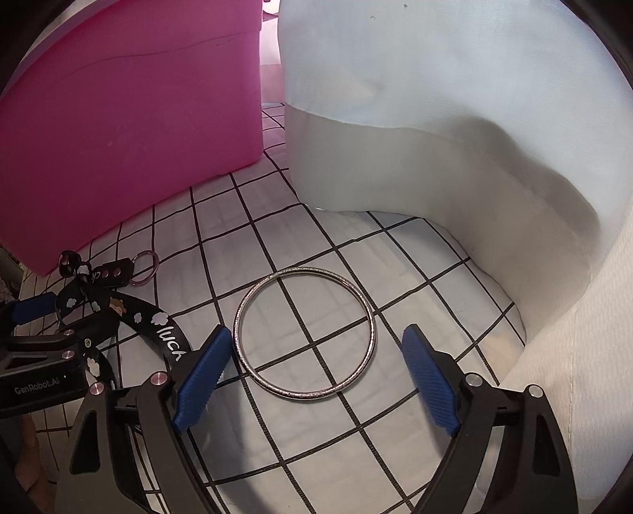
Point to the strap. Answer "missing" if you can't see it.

119,312

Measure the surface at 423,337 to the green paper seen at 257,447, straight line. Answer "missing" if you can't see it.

missing

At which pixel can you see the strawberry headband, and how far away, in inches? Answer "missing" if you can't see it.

missing

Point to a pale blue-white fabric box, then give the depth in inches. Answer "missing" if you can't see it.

435,119, 4.4 inches

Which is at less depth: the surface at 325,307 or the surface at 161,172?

The surface at 325,307

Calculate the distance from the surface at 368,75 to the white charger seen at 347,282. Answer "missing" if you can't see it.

missing

